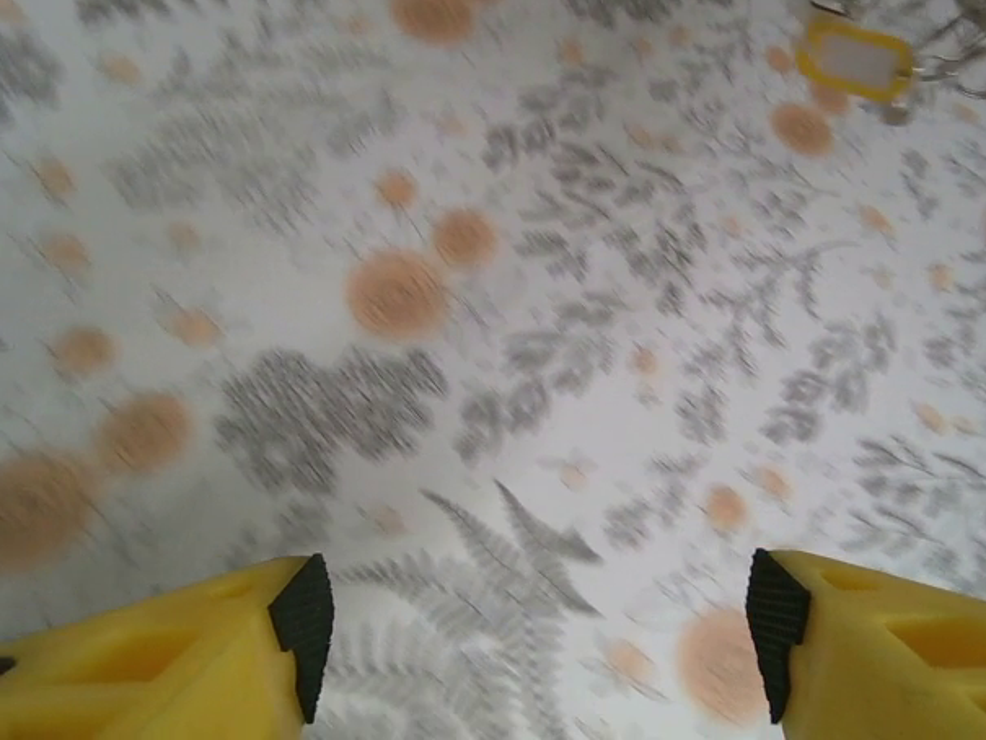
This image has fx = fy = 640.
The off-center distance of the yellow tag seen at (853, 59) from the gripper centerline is 209 mm to the right.
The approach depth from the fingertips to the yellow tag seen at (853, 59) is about 383 mm.
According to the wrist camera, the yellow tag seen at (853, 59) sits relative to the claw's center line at 63 mm up.
